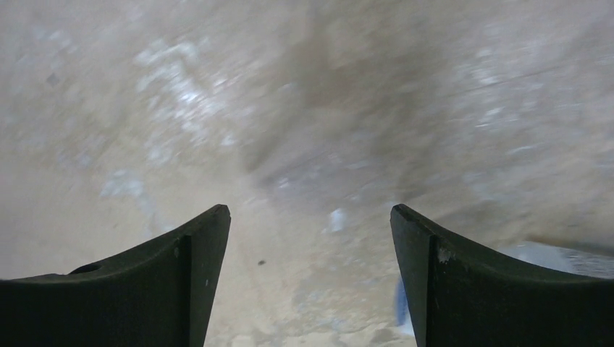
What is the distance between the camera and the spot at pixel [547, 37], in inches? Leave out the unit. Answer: 4.2
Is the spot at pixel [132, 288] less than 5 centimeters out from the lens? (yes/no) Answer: no
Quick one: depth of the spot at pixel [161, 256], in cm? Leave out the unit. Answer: 8.6
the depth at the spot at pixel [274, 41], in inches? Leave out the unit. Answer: 4.8
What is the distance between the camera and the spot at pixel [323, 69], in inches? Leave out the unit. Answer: 4.9
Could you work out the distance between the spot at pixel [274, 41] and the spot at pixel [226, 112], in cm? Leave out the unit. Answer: 3.9
